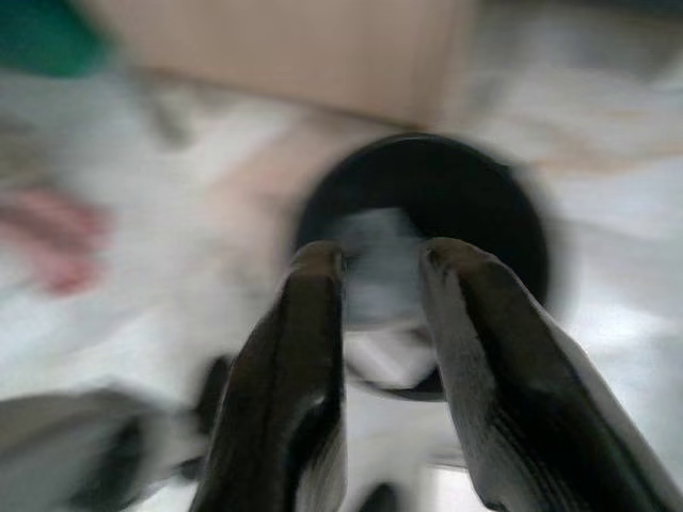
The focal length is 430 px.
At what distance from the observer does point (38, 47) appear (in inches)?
33.63

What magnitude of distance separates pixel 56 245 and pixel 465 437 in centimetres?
91.0

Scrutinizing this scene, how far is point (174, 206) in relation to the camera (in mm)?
830

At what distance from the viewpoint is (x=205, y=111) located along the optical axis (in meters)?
0.872

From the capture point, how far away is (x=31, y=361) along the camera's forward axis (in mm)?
795

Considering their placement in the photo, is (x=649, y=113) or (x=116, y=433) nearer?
(x=116, y=433)

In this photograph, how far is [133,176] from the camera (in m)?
0.859

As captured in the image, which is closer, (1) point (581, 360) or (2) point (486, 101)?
(1) point (581, 360)

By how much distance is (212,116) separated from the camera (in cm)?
86.6

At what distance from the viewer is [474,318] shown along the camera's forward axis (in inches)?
2.60

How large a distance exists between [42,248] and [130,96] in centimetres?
35.7

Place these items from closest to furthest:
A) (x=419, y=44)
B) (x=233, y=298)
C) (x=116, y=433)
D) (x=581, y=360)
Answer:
1. (x=581, y=360)
2. (x=116, y=433)
3. (x=419, y=44)
4. (x=233, y=298)

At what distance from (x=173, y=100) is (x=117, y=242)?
311mm

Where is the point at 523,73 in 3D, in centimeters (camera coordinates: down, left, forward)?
(-34.9, -35.4, 84.1)

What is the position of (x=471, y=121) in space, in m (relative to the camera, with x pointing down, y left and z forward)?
(-0.251, -0.248, 0.828)

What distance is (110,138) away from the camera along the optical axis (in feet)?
2.920

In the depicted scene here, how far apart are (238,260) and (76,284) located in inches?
11.97

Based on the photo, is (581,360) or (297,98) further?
(297,98)

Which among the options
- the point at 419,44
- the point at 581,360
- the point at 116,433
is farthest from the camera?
the point at 419,44

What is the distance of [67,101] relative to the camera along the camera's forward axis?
93.2cm

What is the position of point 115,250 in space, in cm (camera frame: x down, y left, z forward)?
(-0.4, 43.0, 82.6)

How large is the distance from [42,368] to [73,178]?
0.373 m

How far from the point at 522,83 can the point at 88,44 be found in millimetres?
898
